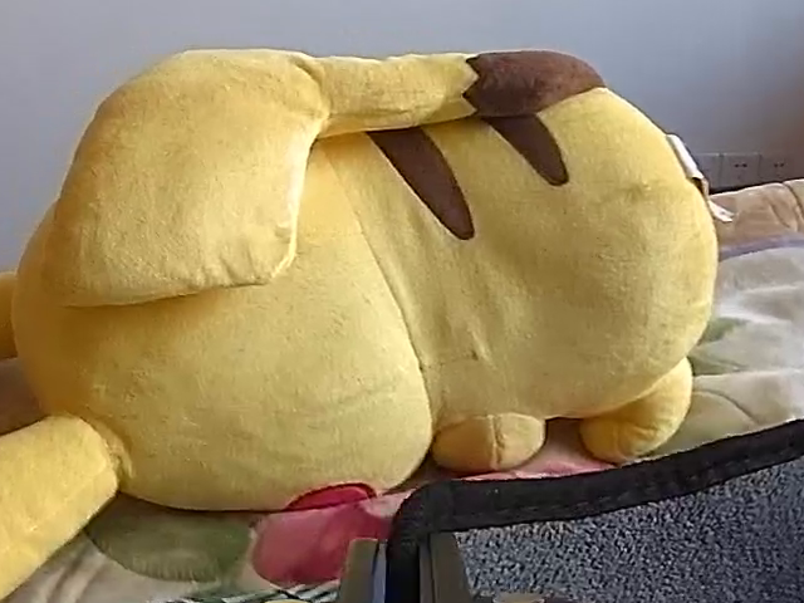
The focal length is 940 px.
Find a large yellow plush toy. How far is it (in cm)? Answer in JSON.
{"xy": [292, 275], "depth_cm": 43.1}
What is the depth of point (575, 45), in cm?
146.5
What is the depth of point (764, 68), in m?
1.54
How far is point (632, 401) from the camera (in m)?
0.52
